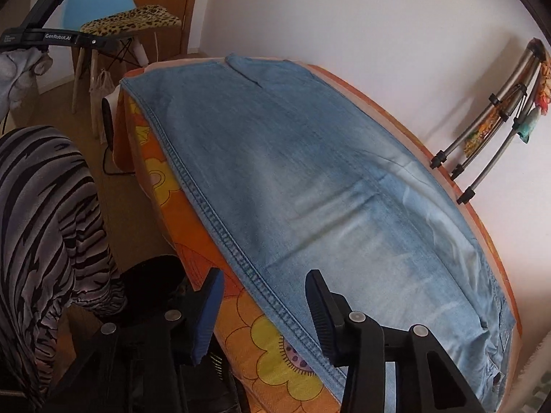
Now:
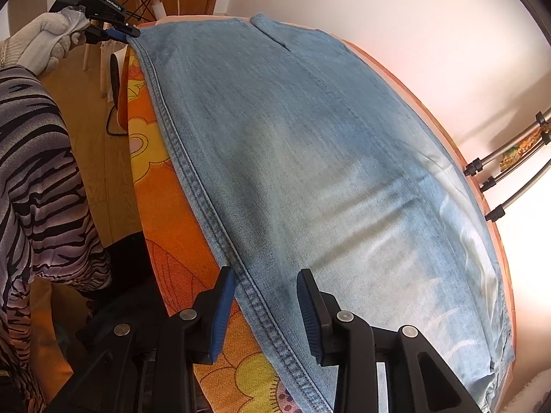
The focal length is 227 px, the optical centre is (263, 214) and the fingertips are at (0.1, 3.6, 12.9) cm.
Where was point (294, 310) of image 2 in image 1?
[284, 280]
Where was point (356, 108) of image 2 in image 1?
[320, 130]
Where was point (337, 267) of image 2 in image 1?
[314, 249]
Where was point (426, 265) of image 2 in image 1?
[393, 244]
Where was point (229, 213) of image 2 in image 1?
[230, 221]
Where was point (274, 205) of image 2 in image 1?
[262, 211]
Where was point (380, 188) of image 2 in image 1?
[344, 190]
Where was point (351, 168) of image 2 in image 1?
[318, 179]
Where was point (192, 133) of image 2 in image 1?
[197, 168]
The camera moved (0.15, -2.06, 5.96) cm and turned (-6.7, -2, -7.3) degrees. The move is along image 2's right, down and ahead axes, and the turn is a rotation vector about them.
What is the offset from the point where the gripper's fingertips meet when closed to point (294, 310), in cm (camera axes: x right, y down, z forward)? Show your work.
Same point in image 1: (284, 280)
Lens distortion: too large to triangulate
Depth ≈ 12.2 cm
Right of the camera ≈ 1.8 cm
Down from the camera ≈ 5.6 cm
From the fingertips = (right, down, depth) − fingertips = (1.8, 5.6, 12.2) − (0.1, 3.6, 12.9) = (1.7, 2.0, -0.7) cm
Is that point where the fingertips would close? maybe
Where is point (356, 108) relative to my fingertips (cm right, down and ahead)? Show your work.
Same point in image 1: (320, 130)
Lens distortion: too large to triangulate
Depth ≈ 23.2 cm
Right of the camera ≈ 11.2 cm
Down from the camera ≈ -12.7 cm
From the fingertips = (right, down, depth) − fingertips = (11.2, -12.7, 23.2) − (0.1, 3.6, 12.9) = (11.1, -16.3, 10.3) cm
Is that point where the fingertips would close? no
